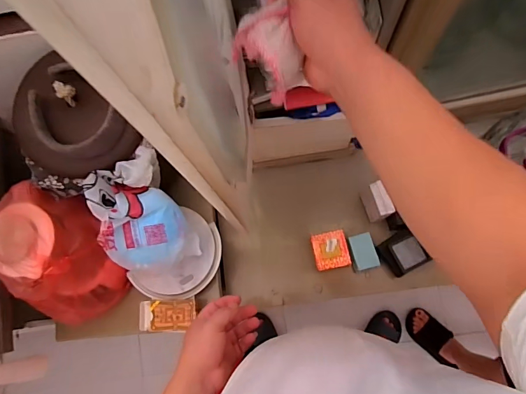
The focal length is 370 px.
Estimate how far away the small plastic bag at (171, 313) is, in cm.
70.9
